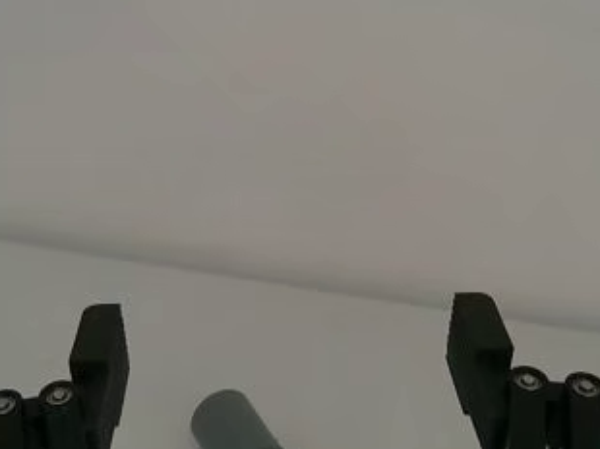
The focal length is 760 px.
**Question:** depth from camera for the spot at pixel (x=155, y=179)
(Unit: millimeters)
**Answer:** 431mm

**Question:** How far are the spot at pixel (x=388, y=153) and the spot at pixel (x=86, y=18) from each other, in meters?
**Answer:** 0.173m

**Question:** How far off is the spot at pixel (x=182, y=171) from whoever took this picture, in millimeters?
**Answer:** 425mm

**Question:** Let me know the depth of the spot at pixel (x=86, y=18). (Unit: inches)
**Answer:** 15.5in

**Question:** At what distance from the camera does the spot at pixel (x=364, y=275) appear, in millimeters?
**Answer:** 438mm

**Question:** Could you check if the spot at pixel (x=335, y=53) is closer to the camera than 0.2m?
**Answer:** no

